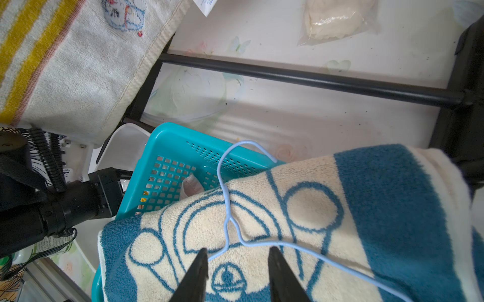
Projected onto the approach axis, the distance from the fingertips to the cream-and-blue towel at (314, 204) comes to 4.7 centimeters.
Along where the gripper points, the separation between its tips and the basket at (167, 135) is 17.0 centimeters.
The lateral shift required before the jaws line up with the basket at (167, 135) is 10.4 centimeters to the left.
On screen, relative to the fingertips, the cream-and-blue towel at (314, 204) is higher.
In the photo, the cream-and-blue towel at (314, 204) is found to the right of the gripper.
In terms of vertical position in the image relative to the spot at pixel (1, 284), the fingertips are further up.
